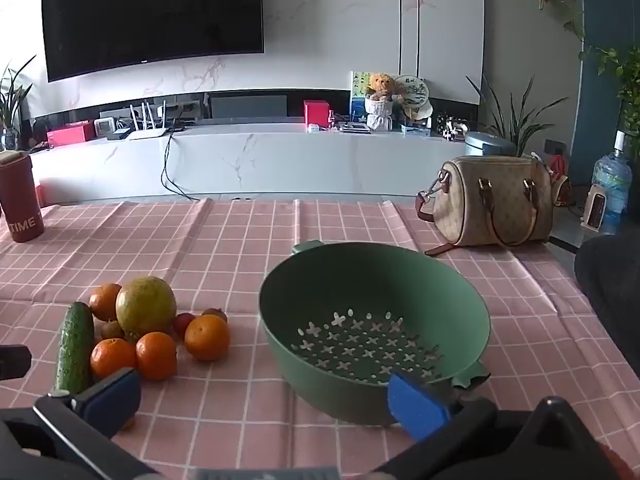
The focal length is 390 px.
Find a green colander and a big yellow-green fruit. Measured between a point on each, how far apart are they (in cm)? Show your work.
Green colander: at (347, 314), depth ≈ 40.1 cm
Big yellow-green fruit: at (147, 306), depth ≈ 35.6 cm
Difference in the image plane ≈ 19.9 cm
Depth difference = 40.1 − 35.6 = 4.5 cm
Distance = √(difference in the image plane² + depth difference²) = √(19.9² + 4.5²) = 20.4 cm
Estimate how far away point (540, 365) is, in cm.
32.3
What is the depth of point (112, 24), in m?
1.511
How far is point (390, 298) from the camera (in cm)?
38.6
